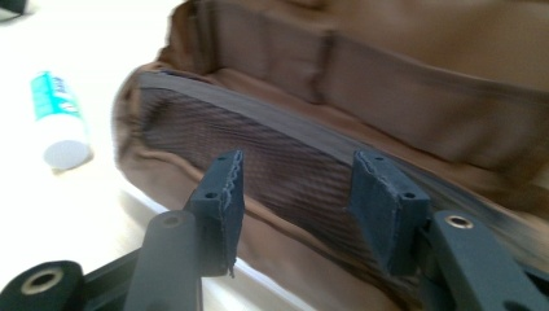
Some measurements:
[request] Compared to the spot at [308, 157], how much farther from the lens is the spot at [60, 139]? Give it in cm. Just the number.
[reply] 7.6
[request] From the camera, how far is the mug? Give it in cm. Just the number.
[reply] not in this picture
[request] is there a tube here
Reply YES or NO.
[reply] YES
